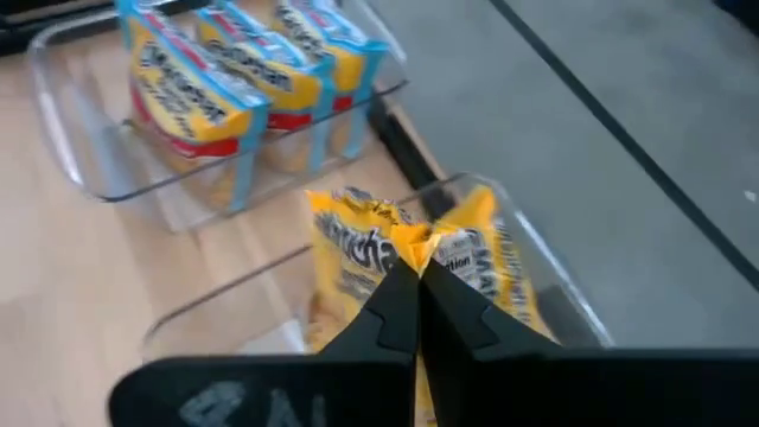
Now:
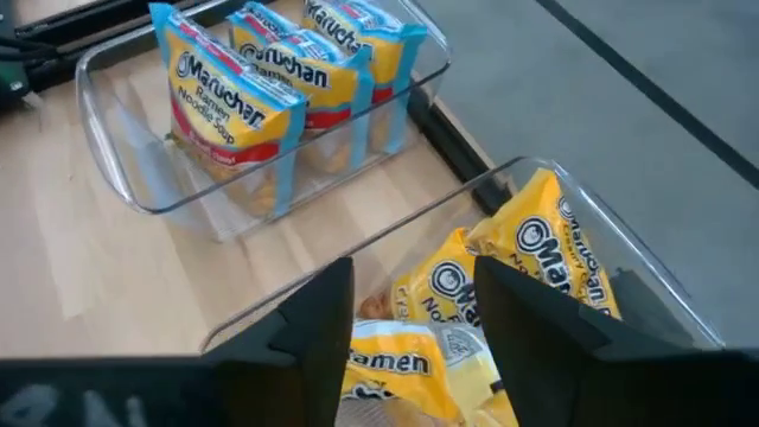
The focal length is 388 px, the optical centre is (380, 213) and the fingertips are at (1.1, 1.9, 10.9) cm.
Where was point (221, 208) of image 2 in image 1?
[177, 200]
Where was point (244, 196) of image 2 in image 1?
[202, 189]
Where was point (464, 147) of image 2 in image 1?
[417, 157]
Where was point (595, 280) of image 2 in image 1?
[519, 287]
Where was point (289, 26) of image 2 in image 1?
[257, 27]
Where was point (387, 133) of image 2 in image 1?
[346, 138]
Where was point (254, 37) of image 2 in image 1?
[220, 34]
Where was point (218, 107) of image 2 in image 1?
[180, 100]
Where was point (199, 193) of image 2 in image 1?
[156, 184]
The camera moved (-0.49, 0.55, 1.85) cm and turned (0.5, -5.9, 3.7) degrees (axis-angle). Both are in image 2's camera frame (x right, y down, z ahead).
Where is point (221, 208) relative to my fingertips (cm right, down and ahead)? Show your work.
Same point in image 1: (177, 200)
Lens distortion: small
With the camera's turn undone = (177, 200) rotated by (-0.5, 5.9, -3.7) degrees = (225, 215)
Shift in y = 215 − 208 = 7 px, too small to triangulate
Estimated depth ≈ 32.3 cm
Right of the camera = (x − centre x) × depth ÷ focal length = (221 − 380) × 32.3 ÷ 388 = -13.2 cm
Down from the camera = (y − centre y) × depth ÷ focal length = (208 − 213) × 32.3 ÷ 388 = -0.4 cm
From the fingertips = (right, down, depth) − fingertips = (-13.2, -0.4, 32.3) − (1.1, 1.9, 10.9) = (-14.3, -2.3, 21.4) cm
Between the fingers? no
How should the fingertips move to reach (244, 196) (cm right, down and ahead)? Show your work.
Same point in image 1: (202, 189)
Lens distortion: small
With the camera's turn undone = (202, 189) rotated by (-0.5, 5.9, -3.7) degrees = (247, 203)
Shift in y = 203 − 196 = 7 px, too small to triangulate
Estimated depth ≈ 31.0 cm
Right of the camera = (x − centre x) × depth ÷ focal length = (244 − 380) × 31.0 ÷ 388 = -10.9 cm
Down from the camera = (y − centre y) × depth ÷ focal length = (196 − 213) × 31.0 ÷ 388 = -1.4 cm
From the fingertips = (right, down, depth) − fingertips = (-10.9, -1.4, 31.0) − (1.1, 1.9, 10.9) = (-12.0, -3.3, 20.1) cm
Between the fingers? no
